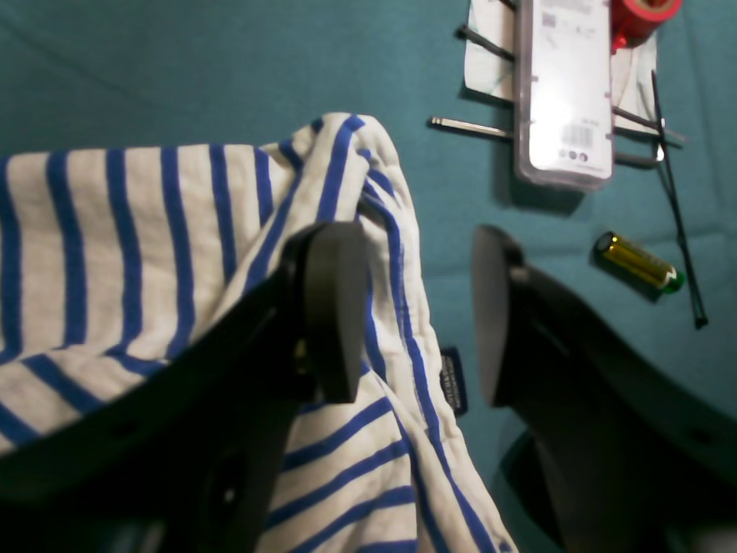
In this image, the depth of the point at [280, 88] is roughly 19.6 cm.
From the lens, the point at [383, 308] is about 18.3 cm away.
The point at [252, 447] appears at a camera distance of 8.0 cm.
The distance between the lens and the point at [394, 209] is 18.1 cm.
The depth of the point at [376, 47] is 20.7 cm.
The distance between the camera and the point at [558, 137] comes out to 19.4 cm.
